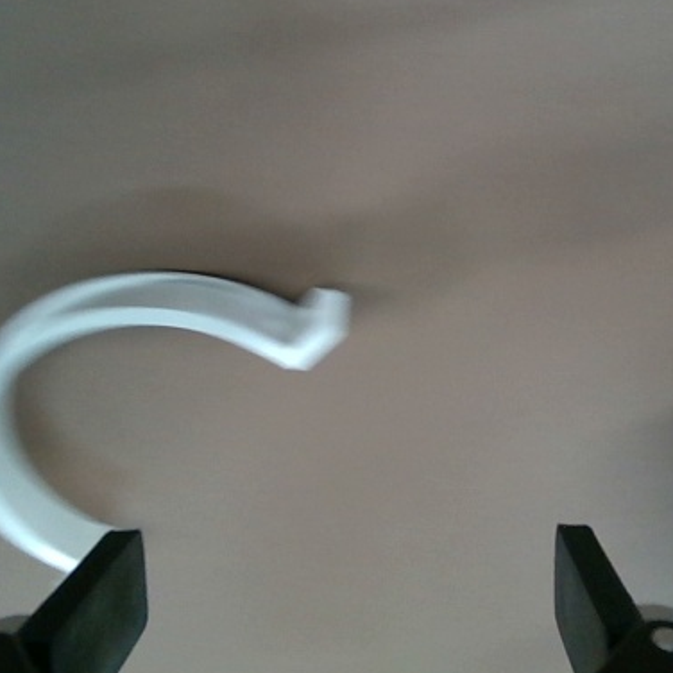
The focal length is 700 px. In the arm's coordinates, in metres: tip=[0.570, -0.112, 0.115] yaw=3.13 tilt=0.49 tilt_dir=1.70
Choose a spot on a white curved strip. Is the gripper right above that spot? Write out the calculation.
White curved strip: pixel (290, 333)
Where the gripper would land: (343, 269)
Gap right in the picture: about -0.021 m
Gap up in the picture: about -0.017 m
Picture right, in the arm's axes = (cos(yaw), sin(yaw)) = (cos(3.13), sin(3.13)) = (-1.000, 0.012)
Picture up, in the arm's axes = (-sin(yaw), cos(yaw)) = (-0.012, -1.000)
Move = gap right * picture right + gap up * picture up = -0.021 * (-1.000, 0.012) + (-0.017) * (-0.012, -1.000) = (0.021, 0.017) m
New position = tip + move = (0.570, -0.112) + (0.021, 0.017) = (0.591, -0.095) m
Distance to move = sqrt(0.021^2 + 0.017^2) = 0.027 m
Lined up (within 0.02 m)? 0.027 >= 0.02, so no
